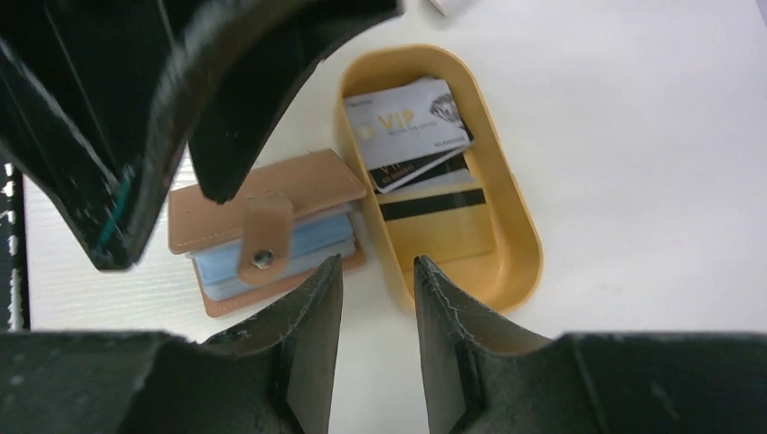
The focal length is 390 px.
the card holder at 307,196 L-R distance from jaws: left 4 centimeters
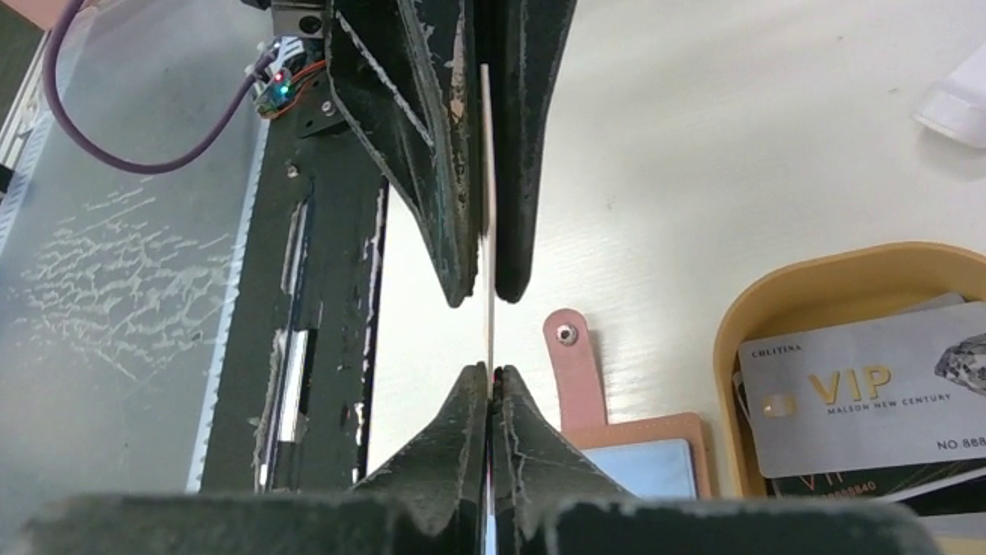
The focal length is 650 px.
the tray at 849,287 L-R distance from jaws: right 13 centimeters
